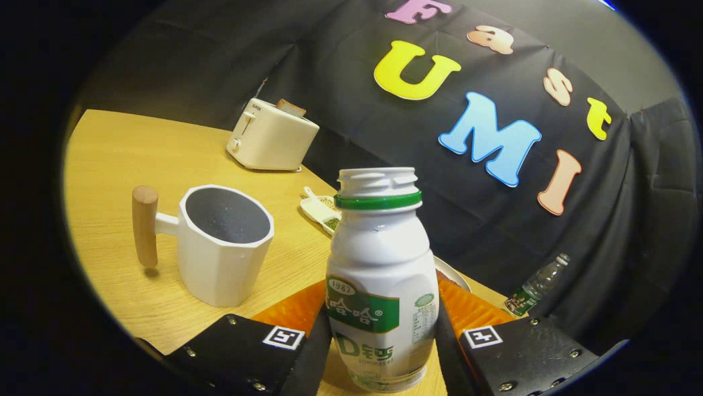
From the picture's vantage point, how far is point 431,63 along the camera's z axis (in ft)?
2.029

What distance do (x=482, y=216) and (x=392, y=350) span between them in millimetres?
695

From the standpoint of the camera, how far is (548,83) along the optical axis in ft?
1.572

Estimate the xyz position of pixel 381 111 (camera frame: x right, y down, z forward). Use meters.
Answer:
(0.096, -0.339, 0.693)

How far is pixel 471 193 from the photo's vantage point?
64.1 cm

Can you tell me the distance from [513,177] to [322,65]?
87.5cm

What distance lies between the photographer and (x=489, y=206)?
627mm

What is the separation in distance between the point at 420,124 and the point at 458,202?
32.7 centimetres

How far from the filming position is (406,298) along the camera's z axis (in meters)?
0.081

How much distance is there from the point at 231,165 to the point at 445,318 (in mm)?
524

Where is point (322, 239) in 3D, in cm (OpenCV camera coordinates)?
(-5.1, 8.0, 36.6)

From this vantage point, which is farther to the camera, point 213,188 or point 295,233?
point 295,233

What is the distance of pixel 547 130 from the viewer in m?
0.522

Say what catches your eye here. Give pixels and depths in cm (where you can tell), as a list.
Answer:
- small white dish [321, 210]: 44.2 cm
- small clear bottle [536, 291]
- coaster [452, 275]: 42.5 cm
- white drink bottle [378, 278]: 8.1 cm
- cream toaster [272, 136]: 45.3 cm
- wooden table [133, 144]

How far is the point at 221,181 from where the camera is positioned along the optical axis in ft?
1.178

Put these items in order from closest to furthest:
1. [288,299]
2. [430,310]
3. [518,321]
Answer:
[518,321] → [430,310] → [288,299]

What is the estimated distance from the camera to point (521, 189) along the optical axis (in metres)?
0.585

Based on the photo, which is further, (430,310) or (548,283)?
(548,283)
